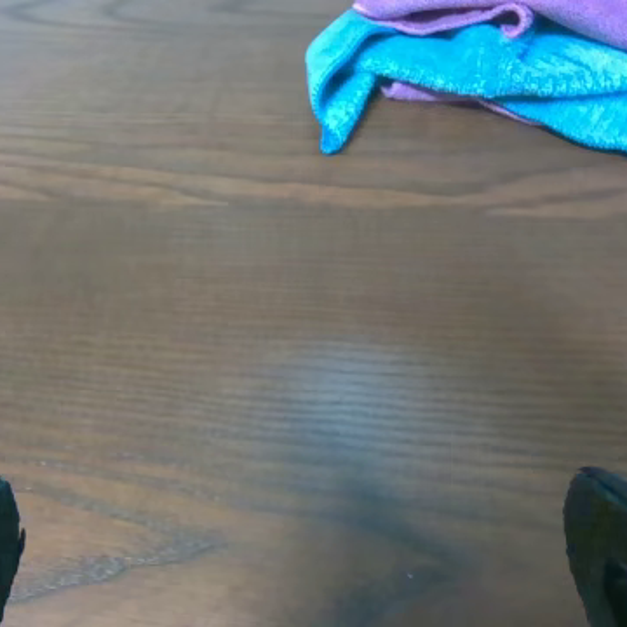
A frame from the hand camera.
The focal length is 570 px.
In the gripper's own coordinates, how far up or down is the cloth at <626, 103> from its approach axis?

Up: 0.046 m.

How much lateral travel brings the tool tip in line with the cloth at <626, 103>?

Right: 0.195 m.

How far away along the pointing direction is the cloth at <626, 103> from the gripper fingertips?

Around 0.267 m.

